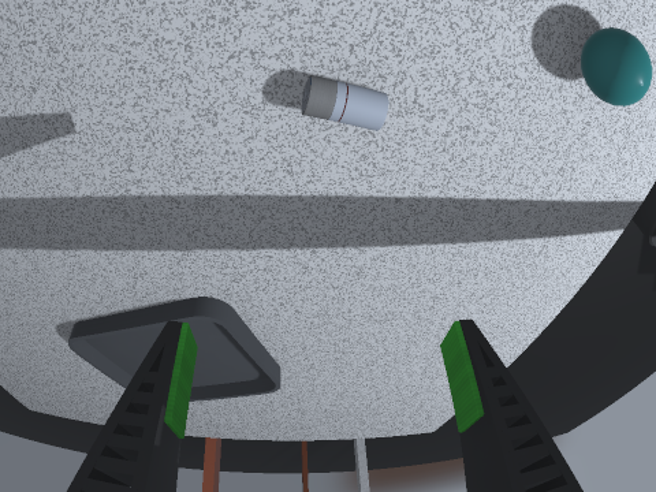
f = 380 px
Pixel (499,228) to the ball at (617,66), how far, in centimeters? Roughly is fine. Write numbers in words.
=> nineteen centimetres
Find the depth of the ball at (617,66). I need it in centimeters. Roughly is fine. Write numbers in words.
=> eighteen centimetres
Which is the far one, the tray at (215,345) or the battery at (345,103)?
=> the tray
